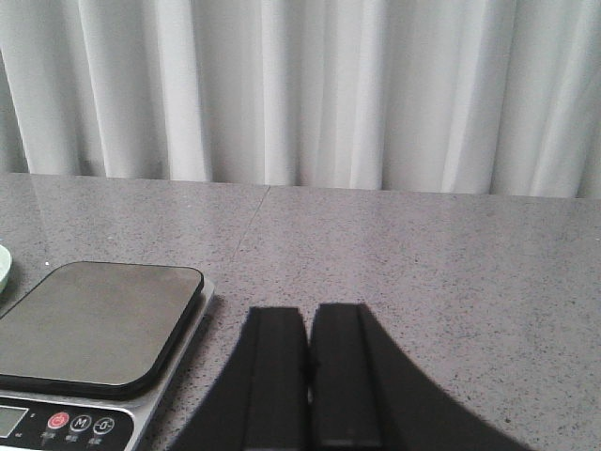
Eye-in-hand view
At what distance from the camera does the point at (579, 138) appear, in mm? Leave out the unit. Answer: 646
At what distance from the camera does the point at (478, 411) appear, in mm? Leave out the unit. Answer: 321
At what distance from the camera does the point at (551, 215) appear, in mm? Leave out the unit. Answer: 614
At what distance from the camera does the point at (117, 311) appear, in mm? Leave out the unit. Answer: 362
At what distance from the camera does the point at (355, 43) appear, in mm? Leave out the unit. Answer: 637
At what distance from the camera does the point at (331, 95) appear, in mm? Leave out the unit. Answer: 678
